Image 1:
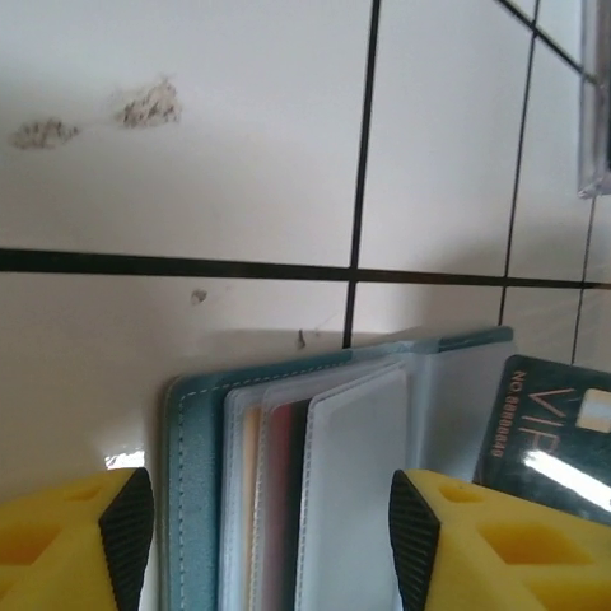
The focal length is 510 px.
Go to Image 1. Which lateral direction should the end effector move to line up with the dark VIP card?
right
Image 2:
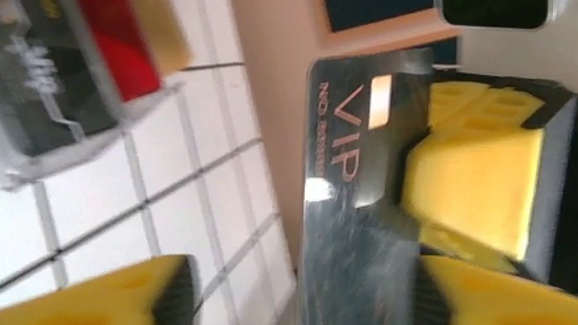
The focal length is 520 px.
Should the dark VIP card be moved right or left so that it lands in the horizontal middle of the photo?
right
